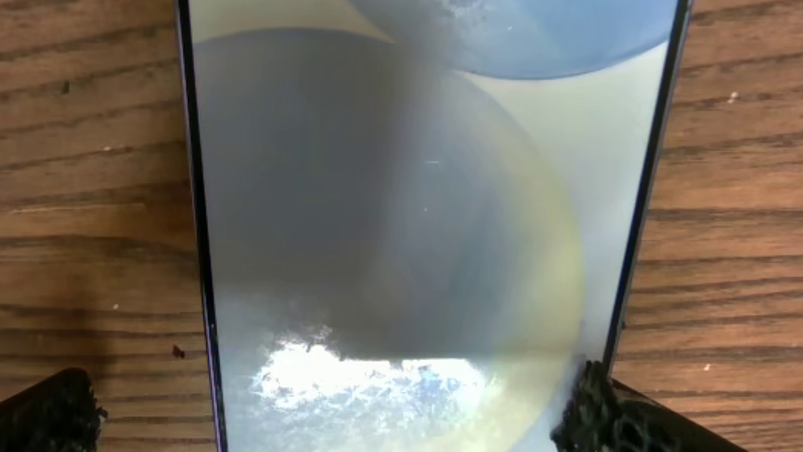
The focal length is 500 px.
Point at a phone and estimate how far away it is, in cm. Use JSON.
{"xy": [426, 82], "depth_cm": 7.6}
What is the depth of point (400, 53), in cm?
7.4
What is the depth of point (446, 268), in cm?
8.7
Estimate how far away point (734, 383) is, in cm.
10.5
